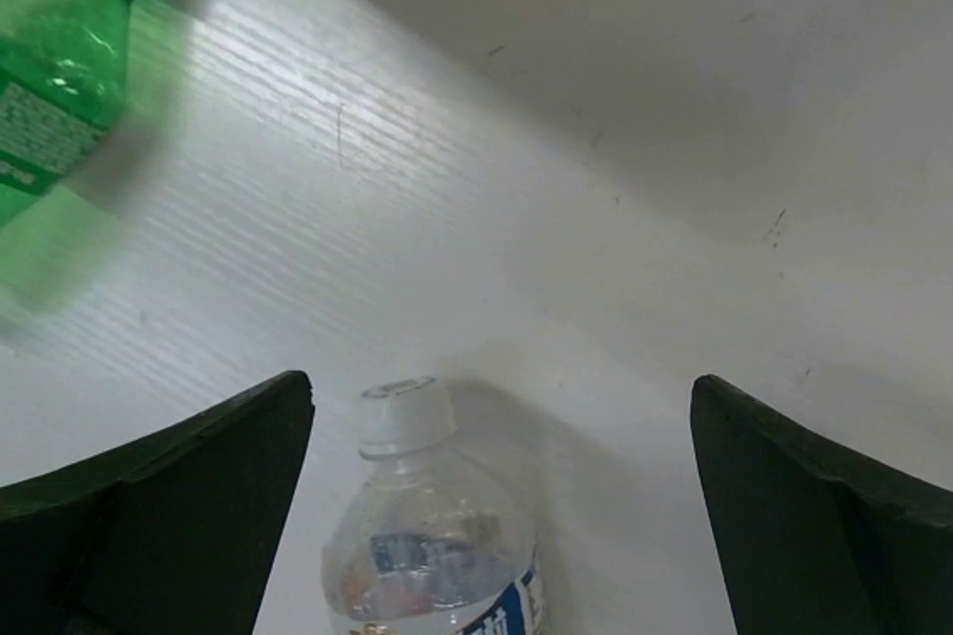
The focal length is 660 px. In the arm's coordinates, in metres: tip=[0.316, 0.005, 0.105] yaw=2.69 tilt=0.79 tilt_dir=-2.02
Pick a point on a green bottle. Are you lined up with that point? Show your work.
Green bottle: pixel (49, 0)
Spot straight below the gripper: (511, 336)
Offset right in the picture ≈ -0.139 m
Offset up in the picture ≈ 0.106 m
Picture right, in the arm's axes = (cos(yaw), sin(yaw)) = (cos(2.69), sin(2.69)) = (-0.900, 0.436)
Picture up, in the arm's axes = (-sin(yaw), cos(yaw)) = (-0.436, -0.900)
Move = offset right · picture right + offset up · picture up = -0.139 · (-0.900, 0.436) + 0.106 · (-0.436, -0.900) = (0.079, -0.156) m
Goal = tip + move = (0.316, 0.005) + (0.079, -0.156) = (0.395, -0.151) m
Distance to move = √(0.079² + (-0.156)²) = 0.175 m
Lined up (within 0.02 m)? 0.175 ≥ 0.02, so no
